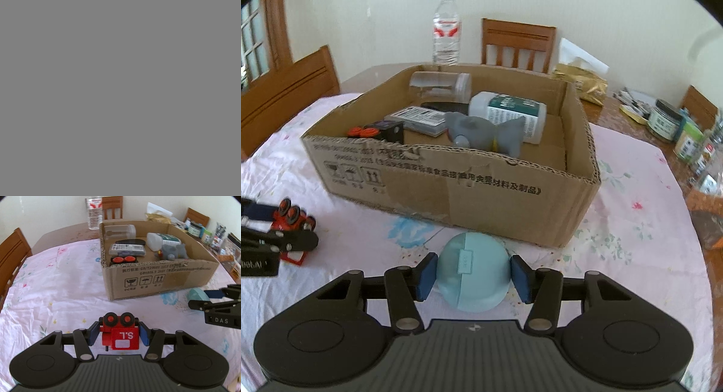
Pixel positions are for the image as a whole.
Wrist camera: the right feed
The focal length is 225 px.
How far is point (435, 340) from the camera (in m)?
0.050
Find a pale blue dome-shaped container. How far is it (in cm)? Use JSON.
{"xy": [473, 277], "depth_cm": 12.2}
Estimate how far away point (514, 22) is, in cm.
83.0
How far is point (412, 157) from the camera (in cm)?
13.6
